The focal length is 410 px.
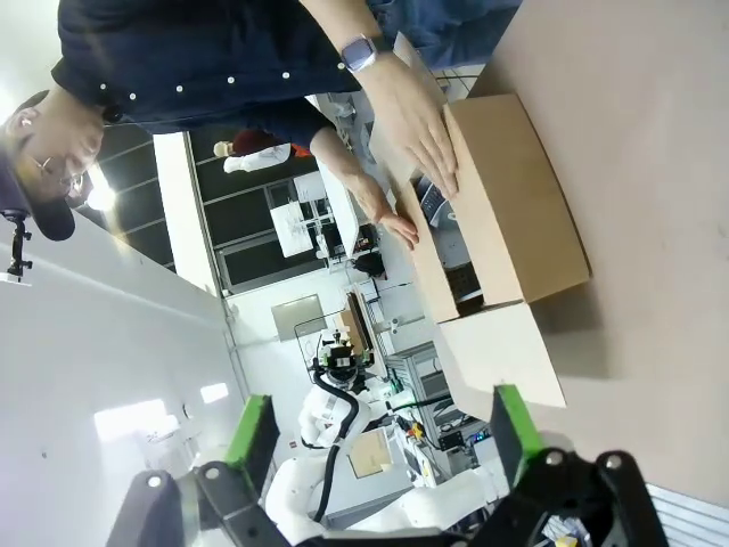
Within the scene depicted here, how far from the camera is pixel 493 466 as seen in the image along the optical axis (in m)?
0.902

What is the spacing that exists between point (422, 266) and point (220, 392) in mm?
4507

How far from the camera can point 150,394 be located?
9.262 feet

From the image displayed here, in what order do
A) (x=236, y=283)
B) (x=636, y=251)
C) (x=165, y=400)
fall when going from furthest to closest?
(x=236, y=283), (x=165, y=400), (x=636, y=251)

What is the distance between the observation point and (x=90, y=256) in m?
2.433

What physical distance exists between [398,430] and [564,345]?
2.623m

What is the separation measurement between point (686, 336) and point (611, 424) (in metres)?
0.202

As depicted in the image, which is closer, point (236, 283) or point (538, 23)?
point (538, 23)

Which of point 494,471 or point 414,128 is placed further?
point 494,471

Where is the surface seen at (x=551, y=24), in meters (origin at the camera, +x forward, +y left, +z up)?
(0.350, -0.200, 0.276)

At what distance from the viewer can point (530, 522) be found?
7.4cm

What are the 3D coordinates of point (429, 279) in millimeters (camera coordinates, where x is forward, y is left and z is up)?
(711, -112, 4)

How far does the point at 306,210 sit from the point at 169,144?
2463mm

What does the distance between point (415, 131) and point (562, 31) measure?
20.7 centimetres

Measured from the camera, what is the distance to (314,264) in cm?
593.8

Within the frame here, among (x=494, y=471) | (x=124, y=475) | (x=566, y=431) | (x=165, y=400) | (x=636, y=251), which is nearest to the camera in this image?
(x=636, y=251)

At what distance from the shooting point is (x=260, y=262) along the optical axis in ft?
19.180

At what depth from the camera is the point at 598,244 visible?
411 mm

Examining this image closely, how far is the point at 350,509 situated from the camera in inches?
173.52

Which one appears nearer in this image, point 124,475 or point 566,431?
point 566,431

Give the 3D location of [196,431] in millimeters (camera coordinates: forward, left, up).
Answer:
(3519, 1602, -1415)

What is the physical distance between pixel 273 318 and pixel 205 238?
152.7cm

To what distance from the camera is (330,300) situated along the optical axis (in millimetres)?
6028
